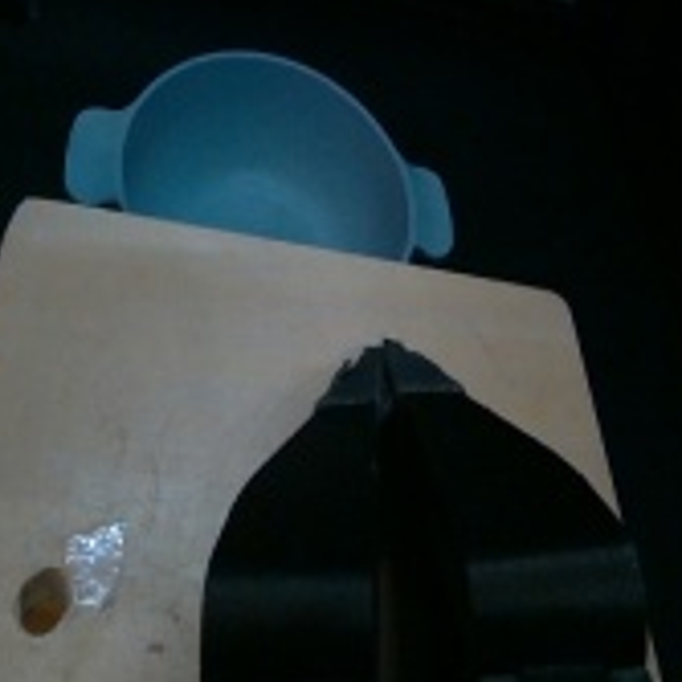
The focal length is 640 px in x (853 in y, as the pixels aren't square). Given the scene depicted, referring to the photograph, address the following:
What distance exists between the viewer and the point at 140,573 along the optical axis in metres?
0.118

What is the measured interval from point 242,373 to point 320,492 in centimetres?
5.8

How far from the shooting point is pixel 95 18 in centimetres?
36.7

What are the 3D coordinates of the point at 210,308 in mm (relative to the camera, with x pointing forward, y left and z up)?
(148, 30, 6)

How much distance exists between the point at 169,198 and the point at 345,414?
20.5 centimetres

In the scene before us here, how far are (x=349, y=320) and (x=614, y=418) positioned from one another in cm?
21.7

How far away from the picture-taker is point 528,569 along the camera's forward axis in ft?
0.239

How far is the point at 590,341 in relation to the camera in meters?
0.343

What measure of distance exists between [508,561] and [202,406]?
0.079 metres

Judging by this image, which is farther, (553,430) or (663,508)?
(663,508)

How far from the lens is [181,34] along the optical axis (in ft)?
1.242

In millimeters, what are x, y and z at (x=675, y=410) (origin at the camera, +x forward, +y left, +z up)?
(334, -176, -27)

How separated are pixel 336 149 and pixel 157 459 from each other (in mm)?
207

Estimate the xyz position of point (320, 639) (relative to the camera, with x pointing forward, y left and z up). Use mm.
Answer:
(72, 2, -25)

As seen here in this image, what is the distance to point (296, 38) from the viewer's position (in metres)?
0.404

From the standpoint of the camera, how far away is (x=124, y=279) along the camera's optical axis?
0.146m

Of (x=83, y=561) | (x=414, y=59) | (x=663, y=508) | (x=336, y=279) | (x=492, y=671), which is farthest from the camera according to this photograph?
(x=414, y=59)

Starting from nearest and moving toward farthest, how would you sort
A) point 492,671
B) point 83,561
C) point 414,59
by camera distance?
point 492,671 → point 83,561 → point 414,59

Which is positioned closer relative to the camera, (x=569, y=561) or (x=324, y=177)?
(x=569, y=561)

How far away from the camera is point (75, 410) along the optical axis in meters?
0.129

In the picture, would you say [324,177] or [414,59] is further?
[414,59]

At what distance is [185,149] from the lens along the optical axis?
0.965 feet

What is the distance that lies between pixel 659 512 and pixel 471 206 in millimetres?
156
